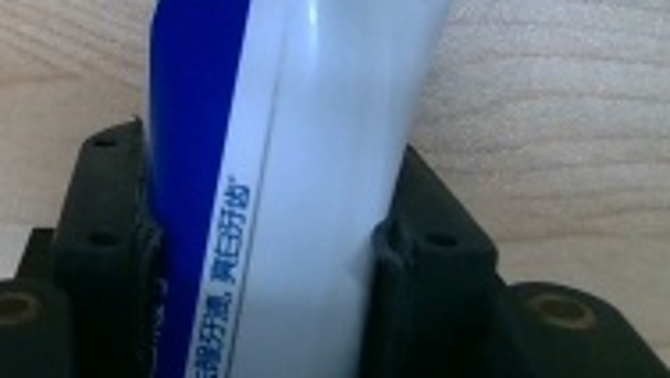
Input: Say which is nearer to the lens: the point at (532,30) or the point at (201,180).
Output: The point at (201,180).
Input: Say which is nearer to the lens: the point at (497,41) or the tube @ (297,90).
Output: The tube @ (297,90).
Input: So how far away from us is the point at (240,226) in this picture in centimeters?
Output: About 7.7cm.
